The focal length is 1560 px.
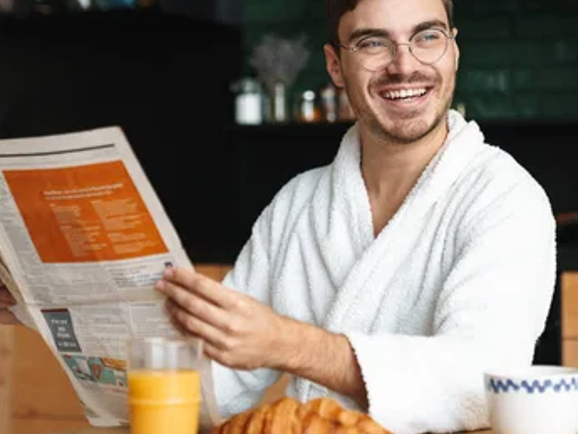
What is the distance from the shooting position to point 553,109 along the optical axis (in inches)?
175

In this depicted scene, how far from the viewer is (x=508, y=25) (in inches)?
177

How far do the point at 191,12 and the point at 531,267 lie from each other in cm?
278

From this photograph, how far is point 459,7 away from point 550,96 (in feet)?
1.25

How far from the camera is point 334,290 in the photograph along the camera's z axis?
2282mm

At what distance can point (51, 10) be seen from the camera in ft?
15.6

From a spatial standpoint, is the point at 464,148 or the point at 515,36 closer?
the point at 464,148

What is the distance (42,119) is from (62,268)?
11.2ft

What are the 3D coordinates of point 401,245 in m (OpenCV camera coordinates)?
(0.16, 0.04, 2.19)

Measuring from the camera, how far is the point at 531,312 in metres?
1.99

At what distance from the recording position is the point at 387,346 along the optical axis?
1.87m

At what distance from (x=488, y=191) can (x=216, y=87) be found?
2.82 meters

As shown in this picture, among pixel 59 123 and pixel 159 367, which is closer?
pixel 159 367

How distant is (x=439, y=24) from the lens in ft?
7.14

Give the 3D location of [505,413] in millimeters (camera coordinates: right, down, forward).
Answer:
(241, 219, 1739)

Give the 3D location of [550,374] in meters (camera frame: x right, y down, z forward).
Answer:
(0.29, 0.18, 1.75)

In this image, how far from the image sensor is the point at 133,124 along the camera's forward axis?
16.3ft

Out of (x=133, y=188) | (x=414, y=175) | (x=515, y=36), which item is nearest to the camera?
(x=133, y=188)

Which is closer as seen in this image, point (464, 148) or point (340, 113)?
point (464, 148)

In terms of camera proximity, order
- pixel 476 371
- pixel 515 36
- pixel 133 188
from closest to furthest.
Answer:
pixel 133 188 → pixel 476 371 → pixel 515 36

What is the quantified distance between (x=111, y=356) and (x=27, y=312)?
7.6 inches

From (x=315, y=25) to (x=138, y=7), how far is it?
1.80 feet

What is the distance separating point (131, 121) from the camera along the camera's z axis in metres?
4.96
